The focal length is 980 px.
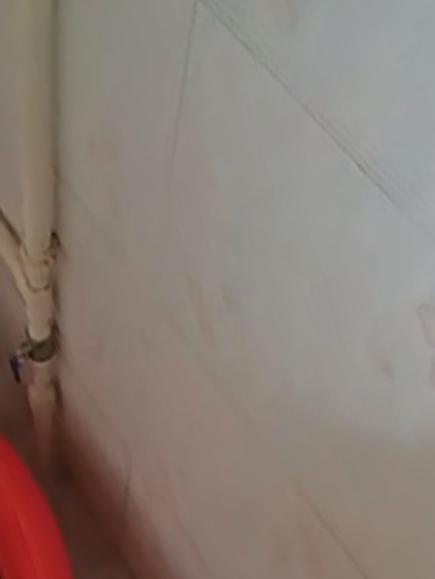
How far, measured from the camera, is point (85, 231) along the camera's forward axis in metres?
0.953

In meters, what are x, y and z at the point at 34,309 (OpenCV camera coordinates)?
(-0.204, 0.022, 1.079)

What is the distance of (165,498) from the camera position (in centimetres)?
107.7

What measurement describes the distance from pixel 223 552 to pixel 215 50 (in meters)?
0.560

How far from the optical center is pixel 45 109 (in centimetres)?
92.0

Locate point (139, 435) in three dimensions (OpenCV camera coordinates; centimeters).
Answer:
(-8.5, 16.1, 106.5)

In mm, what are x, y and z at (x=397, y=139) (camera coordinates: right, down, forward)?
(91, -76, 535)

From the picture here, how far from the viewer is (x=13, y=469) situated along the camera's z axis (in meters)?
1.118

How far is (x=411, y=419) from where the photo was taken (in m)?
0.584

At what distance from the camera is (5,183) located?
119.2 centimetres

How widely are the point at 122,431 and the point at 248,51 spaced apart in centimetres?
60.6

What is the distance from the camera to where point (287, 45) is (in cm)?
56.5

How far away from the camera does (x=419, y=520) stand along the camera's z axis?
0.609m

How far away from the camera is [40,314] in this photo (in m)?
1.085

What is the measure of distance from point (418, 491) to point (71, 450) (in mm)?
745
